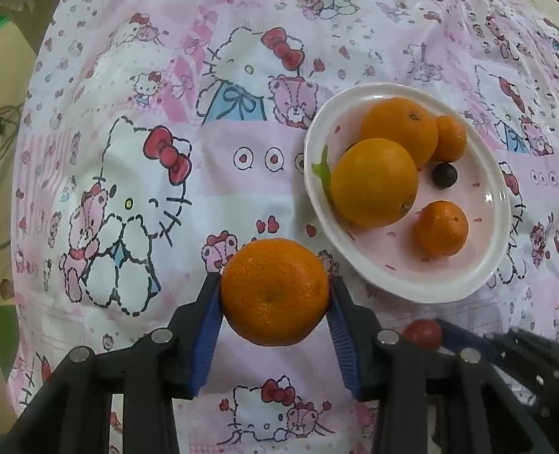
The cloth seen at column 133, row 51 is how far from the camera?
20.0 centimetres.

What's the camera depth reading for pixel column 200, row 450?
14.3 centimetres.

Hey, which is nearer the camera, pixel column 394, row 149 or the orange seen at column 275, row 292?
The orange seen at column 275, row 292.

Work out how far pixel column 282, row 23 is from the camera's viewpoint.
25.2 centimetres.

